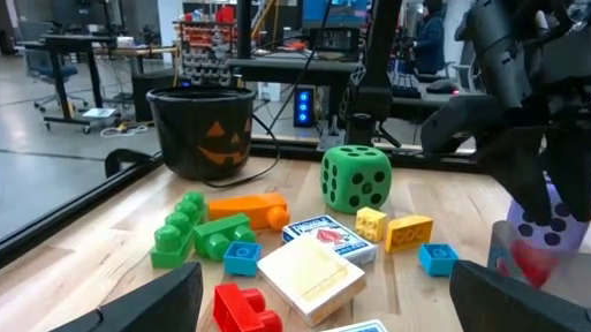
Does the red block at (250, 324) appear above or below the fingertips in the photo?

below

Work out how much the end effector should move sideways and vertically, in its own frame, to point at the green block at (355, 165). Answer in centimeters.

right 6.7, down 5.7

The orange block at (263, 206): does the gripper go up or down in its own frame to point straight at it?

down

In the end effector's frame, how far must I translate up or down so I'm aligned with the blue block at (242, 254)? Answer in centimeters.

down 12.3

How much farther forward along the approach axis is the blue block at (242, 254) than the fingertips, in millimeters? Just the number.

260

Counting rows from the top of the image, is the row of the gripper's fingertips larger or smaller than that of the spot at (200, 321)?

smaller

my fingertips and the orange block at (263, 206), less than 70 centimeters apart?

yes

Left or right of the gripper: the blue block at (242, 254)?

left

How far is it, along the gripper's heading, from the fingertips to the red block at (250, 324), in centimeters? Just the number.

14.3

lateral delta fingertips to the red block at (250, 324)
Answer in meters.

left 0.045

